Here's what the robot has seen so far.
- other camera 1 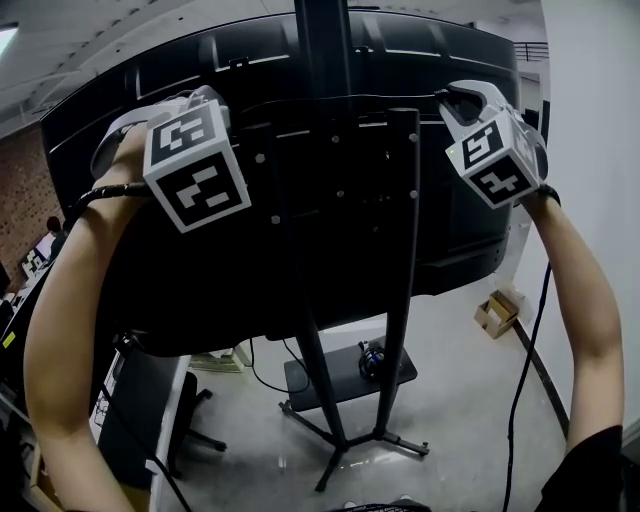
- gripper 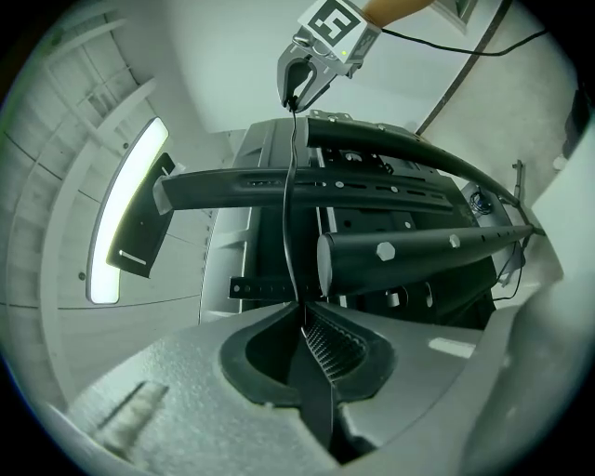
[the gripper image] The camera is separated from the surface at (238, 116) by 101.4 centimetres.
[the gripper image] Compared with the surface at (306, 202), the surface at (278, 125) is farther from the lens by 29.9 centimetres.
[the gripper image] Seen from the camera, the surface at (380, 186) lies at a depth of 18.6 centimetres.
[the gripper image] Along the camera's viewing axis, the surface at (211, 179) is 17.4 centimetres out.
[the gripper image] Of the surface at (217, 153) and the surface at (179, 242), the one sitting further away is the surface at (217, 153).
